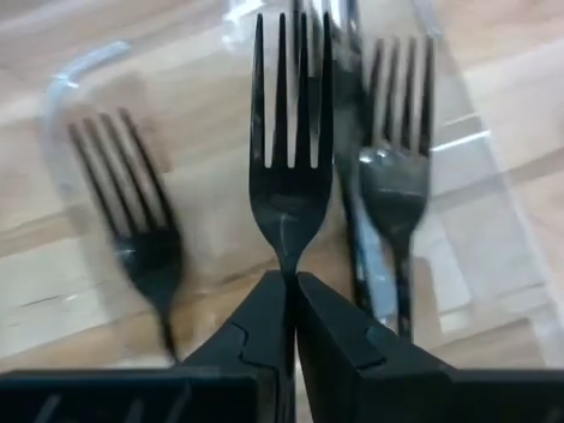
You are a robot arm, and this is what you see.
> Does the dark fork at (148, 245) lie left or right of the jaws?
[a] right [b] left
[b]
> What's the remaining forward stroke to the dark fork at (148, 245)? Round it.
1 in
